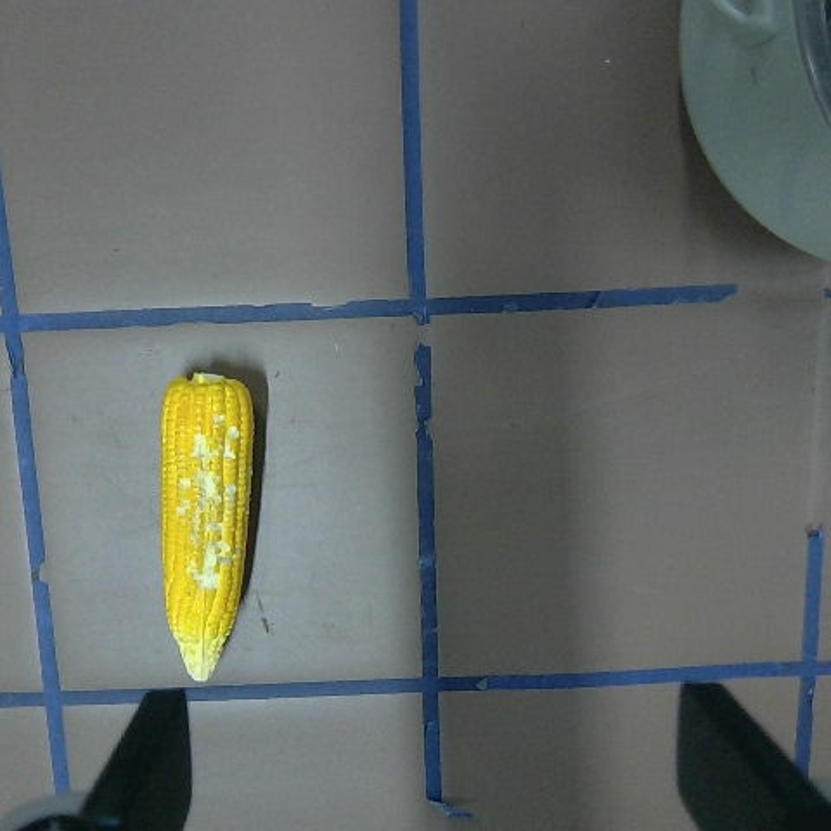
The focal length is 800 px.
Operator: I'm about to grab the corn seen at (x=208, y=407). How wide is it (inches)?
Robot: 1.9
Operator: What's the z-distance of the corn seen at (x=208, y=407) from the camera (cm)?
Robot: 43.8
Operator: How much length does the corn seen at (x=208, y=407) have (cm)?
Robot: 18.4
